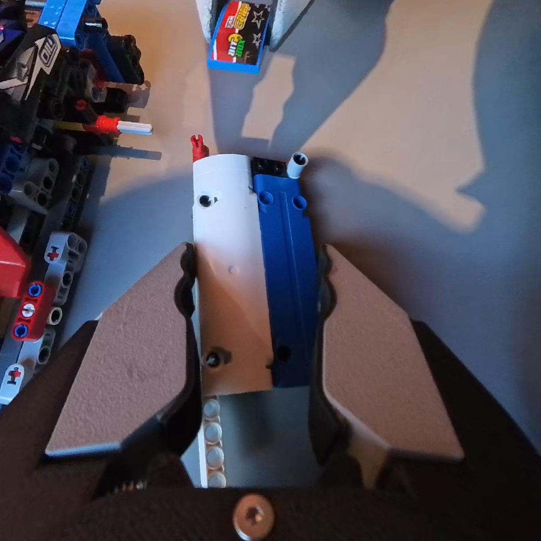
- what's the real distance point (17,101) to point (115,148)
- 0.063 m.
- How far does point (115,148) lie from the point of view of this shot?
- 0.171 m.
- Along the camera's viewing axis, how much farther is point (434,33) than point (17,101)?
- 0.080 m.
- I'd like to know how much farther point (185,109) is than point (83,123) from where the camera is.
- 0.026 m.
- Guess how far point (73,216) is from the lens.
- 0.154 m.
